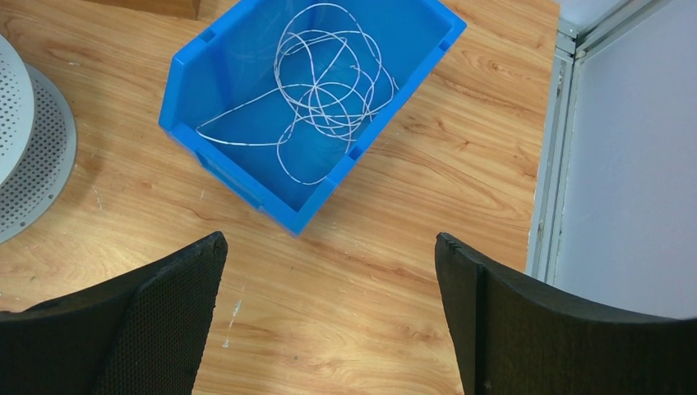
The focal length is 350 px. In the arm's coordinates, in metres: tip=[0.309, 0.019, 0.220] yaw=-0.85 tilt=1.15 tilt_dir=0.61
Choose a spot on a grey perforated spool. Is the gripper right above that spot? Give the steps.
Grey perforated spool: pixel (32, 187)
Where the gripper would land: (289, 272)
Gap right in the image ≈ -0.222 m
Gap up in the image ≈ 0.065 m
Image right, in the arm's axes = (cos(yaw), sin(yaw)) = (cos(-0.85), sin(-0.85)) = (0.660, -0.751)
Image up, in the arm's axes = (-sin(yaw), cos(yaw)) = (0.751, 0.660)
Move = gap right · image right + gap up · image up = -0.222 · (0.660, -0.751) + 0.065 · (0.751, 0.660) = (-0.098, 0.210) m
Goal = tip + move = (0.309, 0.019) + (-0.098, 0.210) = (0.211, 0.229) m
Distance to move = √((-0.098)² + 0.210²) = 0.232 m
Lined up (within 0.02 m)? 0.232 ≥ 0.02, so no
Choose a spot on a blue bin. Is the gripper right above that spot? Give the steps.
Blue bin: pixel (223, 73)
Where the gripper would land: (289, 272)
Gap right in the image ≈ -0.071 m
Gap up in the image ≈ 0.163 m
Image right, in the arm's axes = (cos(yaw), sin(yaw)) = (cos(-0.85), sin(-0.85)) = (0.660, -0.751)
Image up, in the arm's axes = (-sin(yaw), cos(yaw)) = (0.751, 0.660)
Move = gap right · image right + gap up · image up = -0.071 · (0.660, -0.751) + 0.163 · (0.751, 0.660) = (0.076, 0.161) m
Goal = tip + move = (0.309, 0.019) + (0.076, 0.161) = (0.385, 0.180) m
Distance to move = √(0.076² + 0.161²) = 0.178 m
Lined up (within 0.02 m)? 0.178 ≥ 0.02, so no
